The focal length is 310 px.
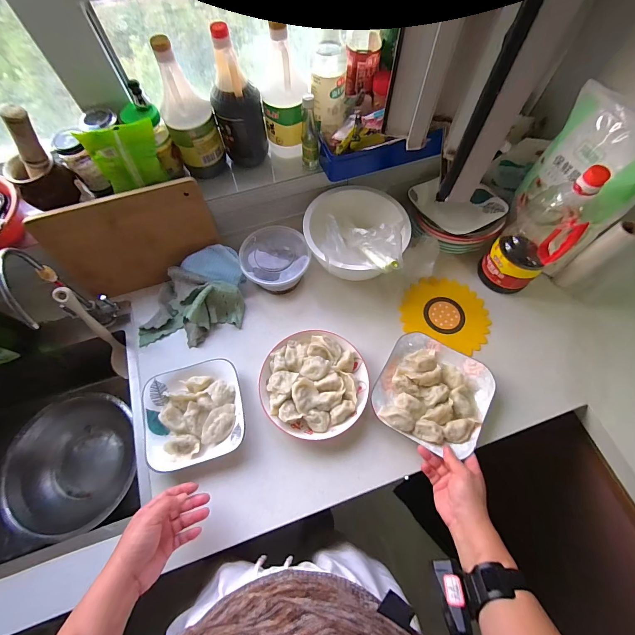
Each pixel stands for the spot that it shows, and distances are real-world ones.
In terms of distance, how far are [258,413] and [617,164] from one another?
73.1 cm

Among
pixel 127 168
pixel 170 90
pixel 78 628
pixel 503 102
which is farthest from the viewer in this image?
pixel 127 168

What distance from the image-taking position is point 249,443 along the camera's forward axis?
548 mm

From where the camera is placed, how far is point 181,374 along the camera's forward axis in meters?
0.598

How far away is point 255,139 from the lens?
60.6 cm

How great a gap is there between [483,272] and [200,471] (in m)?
0.688

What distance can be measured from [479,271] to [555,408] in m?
0.314

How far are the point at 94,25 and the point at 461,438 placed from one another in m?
0.859

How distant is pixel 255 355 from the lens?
0.636 m

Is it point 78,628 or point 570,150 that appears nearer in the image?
point 78,628

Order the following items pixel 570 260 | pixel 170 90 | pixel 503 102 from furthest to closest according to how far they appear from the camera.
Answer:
1. pixel 570 260
2. pixel 170 90
3. pixel 503 102

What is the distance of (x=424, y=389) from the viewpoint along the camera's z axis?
57.5 cm

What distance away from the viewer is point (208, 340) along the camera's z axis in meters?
0.651

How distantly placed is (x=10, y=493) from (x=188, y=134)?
81.7 centimetres

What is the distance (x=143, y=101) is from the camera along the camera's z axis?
52.7 cm

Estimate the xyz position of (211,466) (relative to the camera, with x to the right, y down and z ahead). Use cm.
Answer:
(-18.3, 25.6, 53.5)

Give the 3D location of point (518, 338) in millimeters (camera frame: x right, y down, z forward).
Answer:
(441, 45, 681)

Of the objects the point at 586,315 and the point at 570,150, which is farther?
the point at 586,315

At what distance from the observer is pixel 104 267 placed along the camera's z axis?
0.648 meters

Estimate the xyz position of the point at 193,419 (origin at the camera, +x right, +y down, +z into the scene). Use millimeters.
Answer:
(-220, 181, 551)

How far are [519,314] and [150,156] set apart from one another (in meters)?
0.800

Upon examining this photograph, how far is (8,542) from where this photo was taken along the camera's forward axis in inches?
24.89

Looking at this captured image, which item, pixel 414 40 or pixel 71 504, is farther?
pixel 71 504
